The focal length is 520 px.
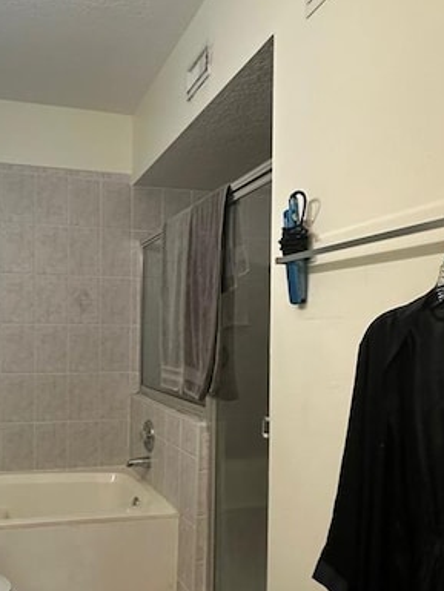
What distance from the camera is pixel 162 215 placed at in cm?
331

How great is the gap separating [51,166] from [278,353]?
6.79 ft

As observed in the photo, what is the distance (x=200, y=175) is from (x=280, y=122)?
1.50 meters

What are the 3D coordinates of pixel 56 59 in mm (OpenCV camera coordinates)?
(-816, -1113, 2534)

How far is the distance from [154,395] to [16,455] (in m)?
0.88

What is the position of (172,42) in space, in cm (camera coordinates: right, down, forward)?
(-25, -111, 248)

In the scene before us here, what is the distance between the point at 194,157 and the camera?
2771mm

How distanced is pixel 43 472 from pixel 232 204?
73.4 inches

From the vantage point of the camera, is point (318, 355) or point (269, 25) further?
point (269, 25)

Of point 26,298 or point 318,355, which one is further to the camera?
point 26,298

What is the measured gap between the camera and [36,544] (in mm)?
2175

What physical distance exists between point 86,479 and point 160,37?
7.58ft

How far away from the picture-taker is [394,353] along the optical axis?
1.08 meters

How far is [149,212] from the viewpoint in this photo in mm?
3272

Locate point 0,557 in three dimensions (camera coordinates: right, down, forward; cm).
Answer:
(-100, 119, 210)

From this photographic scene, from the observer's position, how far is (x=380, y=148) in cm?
126

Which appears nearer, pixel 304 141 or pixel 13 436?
pixel 304 141

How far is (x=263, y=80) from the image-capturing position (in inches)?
77.7

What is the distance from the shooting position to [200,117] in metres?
2.26

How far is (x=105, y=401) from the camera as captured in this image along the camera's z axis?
305 cm

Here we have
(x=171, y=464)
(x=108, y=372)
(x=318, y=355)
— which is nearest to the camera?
(x=318, y=355)

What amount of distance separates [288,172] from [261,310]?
55cm

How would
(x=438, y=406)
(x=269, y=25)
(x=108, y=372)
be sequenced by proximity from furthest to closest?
(x=108, y=372) → (x=269, y=25) → (x=438, y=406)
